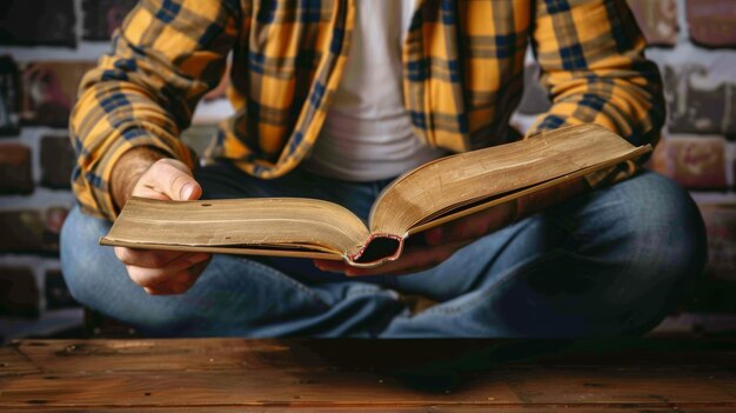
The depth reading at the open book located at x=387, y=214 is 31.6 inches.
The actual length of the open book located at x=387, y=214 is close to 15.6 inches.
